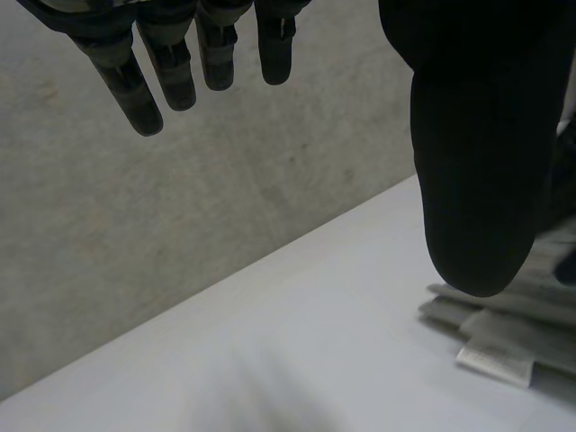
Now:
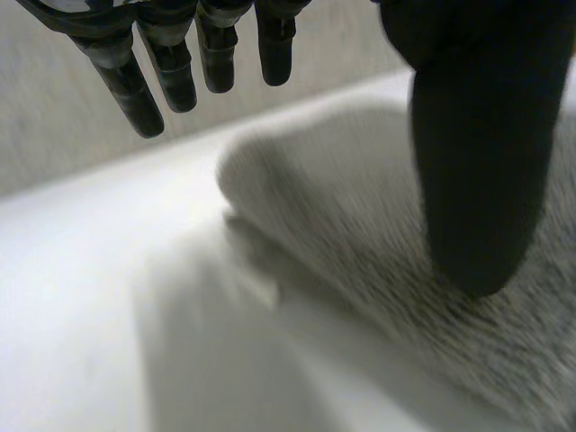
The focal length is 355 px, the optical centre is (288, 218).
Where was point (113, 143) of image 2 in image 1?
[231, 255]
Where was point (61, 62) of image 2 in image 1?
[189, 195]
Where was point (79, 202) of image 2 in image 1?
[221, 315]
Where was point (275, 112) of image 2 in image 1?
[363, 204]
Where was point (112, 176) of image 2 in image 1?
[238, 286]
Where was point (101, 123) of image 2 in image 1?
[220, 240]
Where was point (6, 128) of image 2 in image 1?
[149, 257]
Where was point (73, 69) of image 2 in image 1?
[198, 199]
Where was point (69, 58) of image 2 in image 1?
[195, 190]
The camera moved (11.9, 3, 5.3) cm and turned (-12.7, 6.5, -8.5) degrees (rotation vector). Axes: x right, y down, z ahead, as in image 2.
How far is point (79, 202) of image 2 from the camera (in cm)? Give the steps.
Same point in image 1: (221, 315)
Lens distortion: small
Corrected for the turn = (221, 315) rotated by (12.7, -6.5, 8.5) degrees = (173, 222)
Shift in x = 173 - 79 = 94 px
Pixels from centre = 173 - 288 = -115 px
Depth = (focal length × move right - pixels from centre × move ahead) / shift = (355 × 11.9 - (-115) × 5.3) / 94 = (4224.5 - (-609.5)) / 94 = 4834 / 94 = 51.4 cm
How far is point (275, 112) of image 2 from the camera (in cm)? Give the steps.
Same point in image 1: (363, 204)
Lens distortion: small
Corrected for the turn = (363, 204) rotated by (12.7, -6.5, 8.5) degrees = (331, 133)
Shift in x = 331 - 275 = 56 px
Pixels from centre = 331 - 288 = 43 px
Depth = (focal length × move right - pixels from centre × move ahead) / shift = (355 × 11.9 - 43 × 5.3) / 56 = (4224.5 - 227.9) / 56 = 3996.6 / 56 = 71.4 cm
